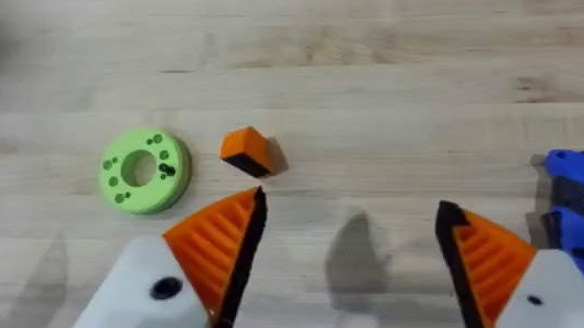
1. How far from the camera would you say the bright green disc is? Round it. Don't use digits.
fifteen inches
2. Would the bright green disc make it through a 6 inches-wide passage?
yes
